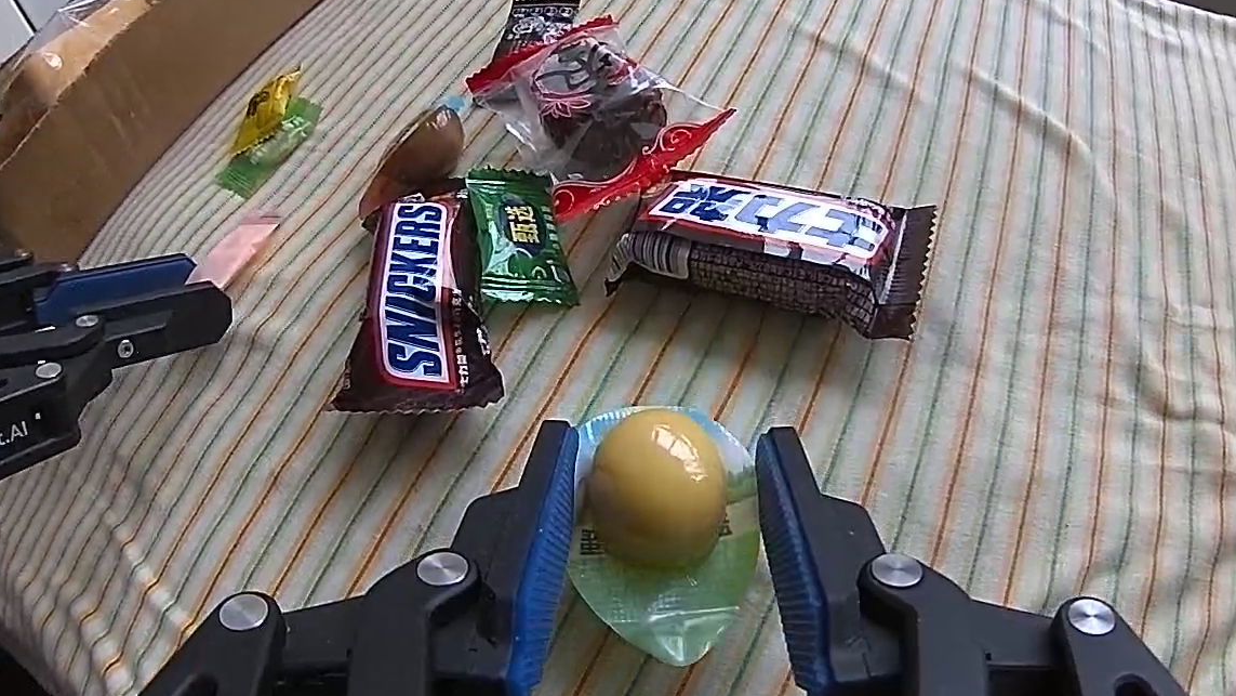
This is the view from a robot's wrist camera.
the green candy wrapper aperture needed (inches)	0.9
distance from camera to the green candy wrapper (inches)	6.7
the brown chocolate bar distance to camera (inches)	5.9
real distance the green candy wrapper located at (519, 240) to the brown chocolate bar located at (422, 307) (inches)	1.3
